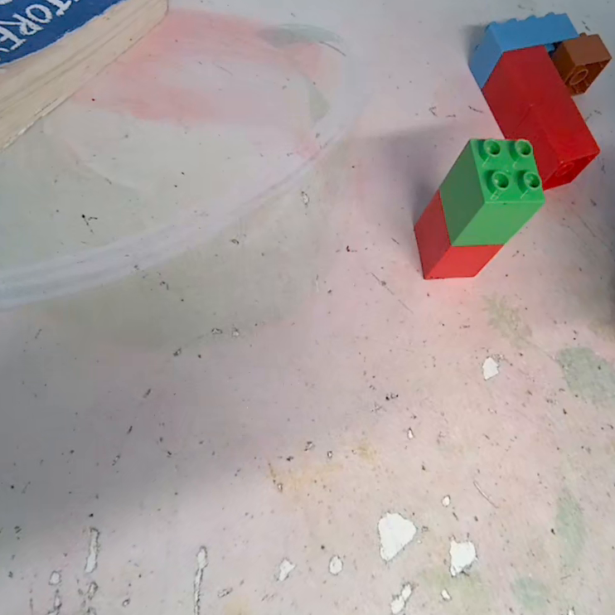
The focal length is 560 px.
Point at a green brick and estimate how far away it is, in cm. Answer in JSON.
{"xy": [492, 195], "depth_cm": 25.1}
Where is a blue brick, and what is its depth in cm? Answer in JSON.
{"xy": [509, 36], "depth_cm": 35.0}
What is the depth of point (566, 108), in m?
0.339
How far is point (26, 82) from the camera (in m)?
0.265
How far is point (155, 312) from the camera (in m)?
0.272
